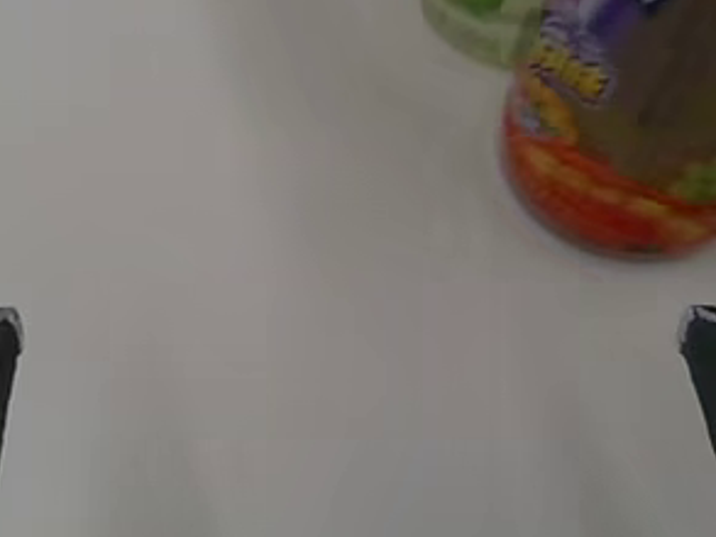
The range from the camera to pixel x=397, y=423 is 7.9 inches.
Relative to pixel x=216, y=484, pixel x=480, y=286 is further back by 1.2 inches.
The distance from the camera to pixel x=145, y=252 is 8.6 inches.
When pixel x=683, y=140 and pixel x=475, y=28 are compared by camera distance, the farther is pixel x=475, y=28.
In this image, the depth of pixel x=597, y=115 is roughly 7.9 inches.
